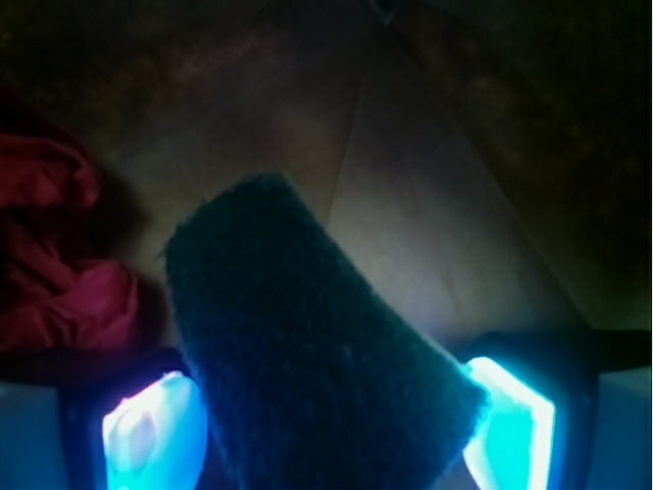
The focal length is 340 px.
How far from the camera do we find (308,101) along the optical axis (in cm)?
9.1

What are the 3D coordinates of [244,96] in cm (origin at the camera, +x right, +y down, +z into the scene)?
(-1.8, -4.3, 9.2)

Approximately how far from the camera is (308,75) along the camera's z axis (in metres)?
0.09

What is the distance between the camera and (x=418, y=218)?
0.09 m

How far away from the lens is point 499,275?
84 millimetres

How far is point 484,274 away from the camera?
84mm

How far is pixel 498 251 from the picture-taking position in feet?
0.28

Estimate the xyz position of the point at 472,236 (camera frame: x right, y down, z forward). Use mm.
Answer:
(41, -4, 85)

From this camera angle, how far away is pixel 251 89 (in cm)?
9.2

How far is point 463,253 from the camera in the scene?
0.08 metres

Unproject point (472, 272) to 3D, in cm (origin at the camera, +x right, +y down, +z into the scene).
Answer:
(4.1, 0.5, 8.4)

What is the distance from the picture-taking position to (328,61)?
0.301 feet
